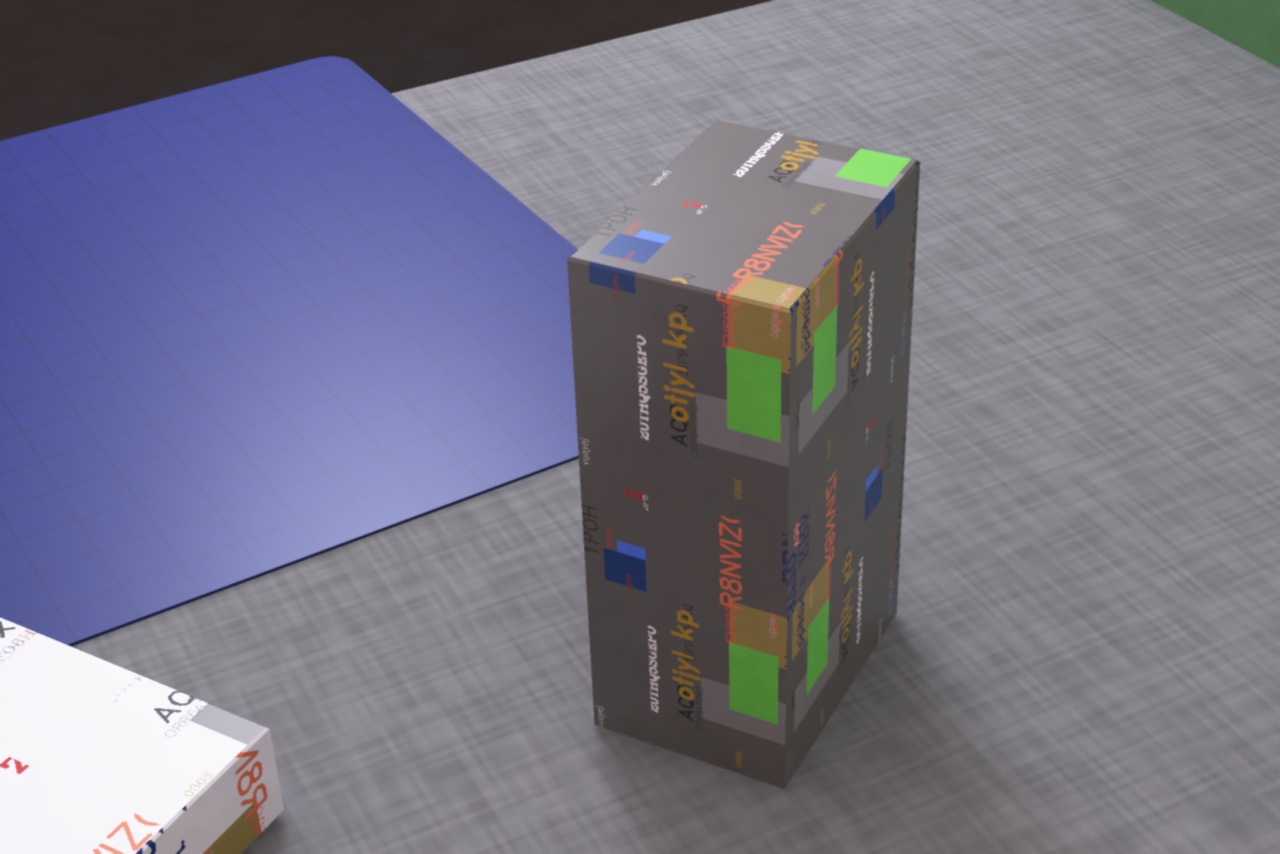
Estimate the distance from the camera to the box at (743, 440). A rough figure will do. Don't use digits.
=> twenty-one inches
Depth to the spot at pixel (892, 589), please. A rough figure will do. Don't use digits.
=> twenty-five inches
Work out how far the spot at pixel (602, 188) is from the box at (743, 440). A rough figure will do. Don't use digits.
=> fifteen inches
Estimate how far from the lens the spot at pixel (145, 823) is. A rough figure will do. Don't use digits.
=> twenty-one inches
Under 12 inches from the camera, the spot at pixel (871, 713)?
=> no
